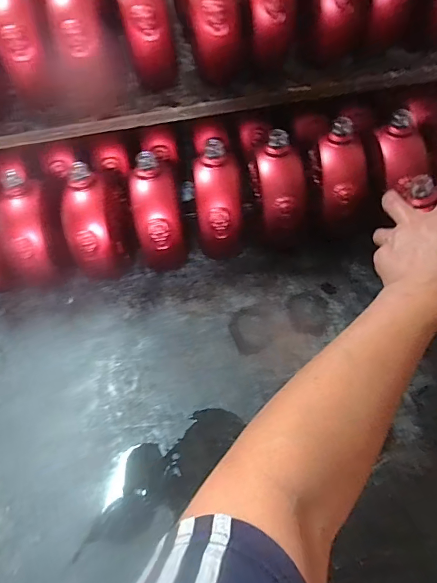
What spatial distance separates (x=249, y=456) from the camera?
0.247m

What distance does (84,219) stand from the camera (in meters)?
0.515

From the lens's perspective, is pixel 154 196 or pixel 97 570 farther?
pixel 154 196

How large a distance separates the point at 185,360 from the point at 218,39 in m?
0.382

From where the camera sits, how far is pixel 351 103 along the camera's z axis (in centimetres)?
63.8

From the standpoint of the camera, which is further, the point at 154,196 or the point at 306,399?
the point at 154,196

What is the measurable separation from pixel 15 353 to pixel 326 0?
0.569 metres

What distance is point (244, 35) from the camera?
50.9 centimetres

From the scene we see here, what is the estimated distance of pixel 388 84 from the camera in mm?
567

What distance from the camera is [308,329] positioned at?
50.6 centimetres

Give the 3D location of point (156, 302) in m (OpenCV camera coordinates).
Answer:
(-0.082, 0.015, 0.556)

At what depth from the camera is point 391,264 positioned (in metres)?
0.387

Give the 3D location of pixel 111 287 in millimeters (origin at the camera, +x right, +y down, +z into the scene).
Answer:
(-148, -5, 582)

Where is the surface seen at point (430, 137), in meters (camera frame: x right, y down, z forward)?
(0.271, -0.196, 0.536)

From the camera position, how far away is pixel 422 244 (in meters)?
0.371

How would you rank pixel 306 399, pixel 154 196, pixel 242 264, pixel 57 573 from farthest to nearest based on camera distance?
1. pixel 242 264
2. pixel 154 196
3. pixel 57 573
4. pixel 306 399

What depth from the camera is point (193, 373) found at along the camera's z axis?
1.598 ft

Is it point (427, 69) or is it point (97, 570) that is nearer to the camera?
point (97, 570)

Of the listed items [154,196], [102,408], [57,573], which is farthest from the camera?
[154,196]

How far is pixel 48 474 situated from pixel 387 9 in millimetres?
651

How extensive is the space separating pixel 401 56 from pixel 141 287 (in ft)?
1.511

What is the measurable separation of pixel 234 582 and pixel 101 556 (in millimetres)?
247

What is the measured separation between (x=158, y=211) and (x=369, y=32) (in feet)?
1.143
